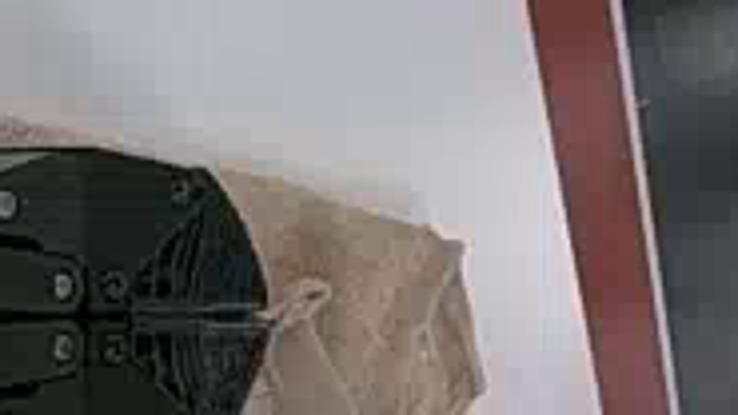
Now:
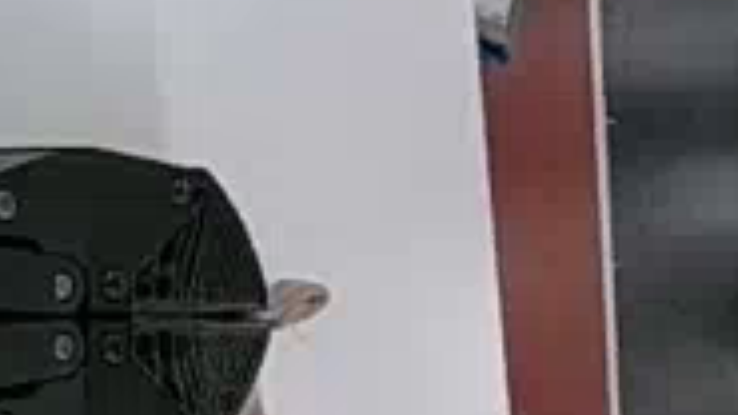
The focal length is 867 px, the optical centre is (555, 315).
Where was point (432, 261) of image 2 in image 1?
out of view
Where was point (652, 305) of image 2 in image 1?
[679, 146]
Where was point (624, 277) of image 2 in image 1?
[648, 117]
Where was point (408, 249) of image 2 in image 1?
out of view
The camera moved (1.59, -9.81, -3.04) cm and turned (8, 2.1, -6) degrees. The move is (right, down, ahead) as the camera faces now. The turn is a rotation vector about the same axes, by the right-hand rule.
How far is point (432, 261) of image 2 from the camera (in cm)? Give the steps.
In image 1: out of view, so can't triangulate
Depth by eye ≈ 48.2 cm
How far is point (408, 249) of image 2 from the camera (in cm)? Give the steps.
In image 1: out of view, so can't triangulate
Depth by eye ≈ 46.3 cm
